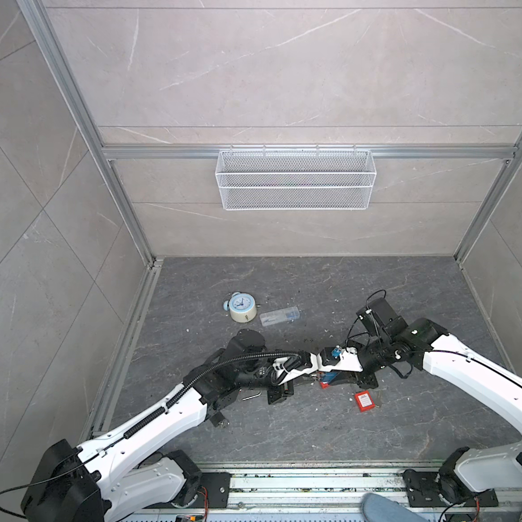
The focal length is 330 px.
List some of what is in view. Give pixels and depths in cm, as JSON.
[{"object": "red padlock right outer", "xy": [364, 401], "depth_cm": 87.6}, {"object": "white wire basket", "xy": [325, 184], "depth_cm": 95.6}, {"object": "blue slipper", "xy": [389, 518], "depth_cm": 69.5}]
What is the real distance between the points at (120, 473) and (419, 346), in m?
0.486
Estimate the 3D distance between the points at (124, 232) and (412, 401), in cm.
105.4
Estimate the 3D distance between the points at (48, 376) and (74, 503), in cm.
48.9
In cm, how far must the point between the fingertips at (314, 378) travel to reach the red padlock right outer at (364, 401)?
23.1
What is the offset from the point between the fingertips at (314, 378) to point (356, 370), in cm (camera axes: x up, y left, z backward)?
3.4, -8.2, 6.2
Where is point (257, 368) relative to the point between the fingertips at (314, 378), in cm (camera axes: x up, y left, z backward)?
4.5, 11.7, 9.3
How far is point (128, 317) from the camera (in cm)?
112.6
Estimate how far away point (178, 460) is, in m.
0.660
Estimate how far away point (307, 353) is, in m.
0.630
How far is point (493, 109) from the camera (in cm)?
86.9
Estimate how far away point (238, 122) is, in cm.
88.9
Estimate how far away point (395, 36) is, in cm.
74.0
